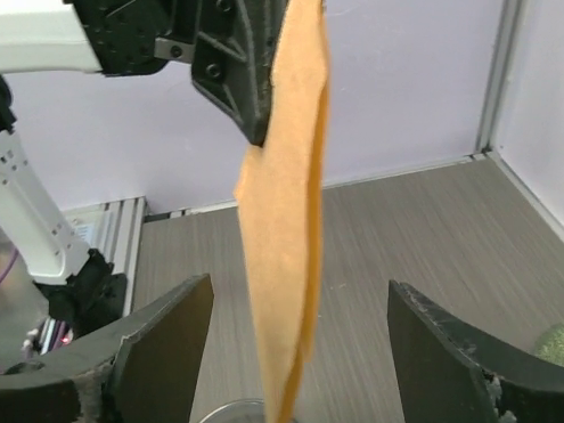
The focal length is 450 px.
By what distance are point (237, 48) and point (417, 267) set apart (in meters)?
0.569

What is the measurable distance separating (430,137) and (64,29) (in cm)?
75.5

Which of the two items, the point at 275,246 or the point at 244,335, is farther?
the point at 244,335

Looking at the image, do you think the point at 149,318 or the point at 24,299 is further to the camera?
the point at 24,299

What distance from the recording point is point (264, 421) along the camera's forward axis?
14.08 inches

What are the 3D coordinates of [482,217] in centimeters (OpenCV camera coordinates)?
(35.1, 1.0, 76.2)

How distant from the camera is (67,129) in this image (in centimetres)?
81.5

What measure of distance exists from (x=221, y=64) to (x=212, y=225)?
2.069 ft

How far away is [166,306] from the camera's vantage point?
0.369 feet

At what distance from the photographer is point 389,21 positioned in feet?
2.485

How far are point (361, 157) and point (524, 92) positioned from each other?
324 mm

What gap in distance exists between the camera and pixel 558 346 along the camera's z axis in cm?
46.0

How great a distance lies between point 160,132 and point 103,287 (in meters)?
0.321

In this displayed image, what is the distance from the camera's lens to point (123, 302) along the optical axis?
70.8cm

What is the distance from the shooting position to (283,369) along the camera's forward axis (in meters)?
0.137

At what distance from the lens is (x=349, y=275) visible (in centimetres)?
70.5

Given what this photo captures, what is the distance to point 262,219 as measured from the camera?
0.537ft

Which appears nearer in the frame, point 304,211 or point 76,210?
point 304,211

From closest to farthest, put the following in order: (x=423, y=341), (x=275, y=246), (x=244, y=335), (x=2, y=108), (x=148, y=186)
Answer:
(x=423, y=341)
(x=275, y=246)
(x=2, y=108)
(x=244, y=335)
(x=148, y=186)

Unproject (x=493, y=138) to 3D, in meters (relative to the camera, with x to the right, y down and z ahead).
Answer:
(0.440, -0.151, 0.910)

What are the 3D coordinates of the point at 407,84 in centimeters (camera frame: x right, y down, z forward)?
(23.6, -23.7, 83.8)

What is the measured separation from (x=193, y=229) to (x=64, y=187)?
0.278 metres

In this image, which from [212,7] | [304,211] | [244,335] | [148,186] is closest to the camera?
[304,211]
